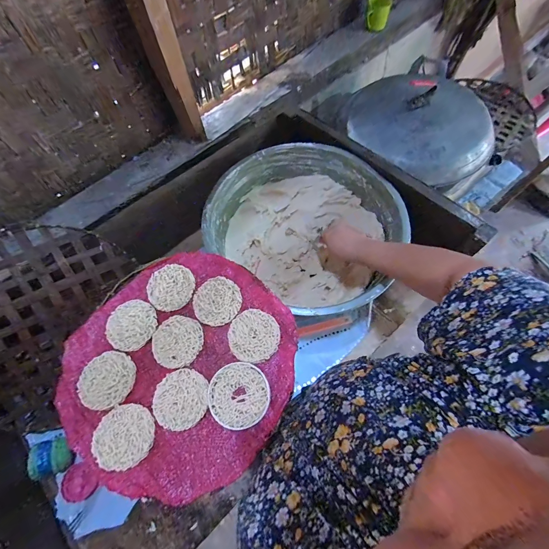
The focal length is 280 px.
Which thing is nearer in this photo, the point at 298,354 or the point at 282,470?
the point at 282,470

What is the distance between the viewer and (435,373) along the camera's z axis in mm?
252

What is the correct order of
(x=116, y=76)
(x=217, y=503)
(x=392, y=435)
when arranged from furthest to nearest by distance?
(x=116, y=76), (x=217, y=503), (x=392, y=435)

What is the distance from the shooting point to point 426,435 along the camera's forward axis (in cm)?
21.6

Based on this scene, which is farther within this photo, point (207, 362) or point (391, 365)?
point (207, 362)

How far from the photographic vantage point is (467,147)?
0.764 meters

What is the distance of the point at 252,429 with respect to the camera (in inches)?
15.23

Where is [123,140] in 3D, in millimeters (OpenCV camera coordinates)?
(-376, -335, 706)

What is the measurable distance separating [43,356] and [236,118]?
0.758 metres

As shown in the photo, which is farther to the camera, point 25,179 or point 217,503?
point 25,179

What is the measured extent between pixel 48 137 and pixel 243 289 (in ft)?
1.762

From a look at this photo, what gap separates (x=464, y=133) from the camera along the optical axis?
77.4 cm

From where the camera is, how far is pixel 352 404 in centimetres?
29.0

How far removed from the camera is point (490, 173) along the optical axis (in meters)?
1.160

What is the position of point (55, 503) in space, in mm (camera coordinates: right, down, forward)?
(-406, 425, 525)

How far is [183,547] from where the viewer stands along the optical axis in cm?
51.1

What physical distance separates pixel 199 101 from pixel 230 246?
0.468m

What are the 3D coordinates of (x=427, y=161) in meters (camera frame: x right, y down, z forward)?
(0.414, -0.307, 0.765)

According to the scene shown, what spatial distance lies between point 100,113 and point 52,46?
13.8cm

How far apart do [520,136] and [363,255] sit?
1136 mm

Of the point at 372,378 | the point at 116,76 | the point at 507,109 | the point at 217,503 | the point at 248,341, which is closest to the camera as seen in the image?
the point at 372,378

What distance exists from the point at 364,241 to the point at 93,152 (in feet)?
2.170

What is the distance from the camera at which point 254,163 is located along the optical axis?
67.5 centimetres
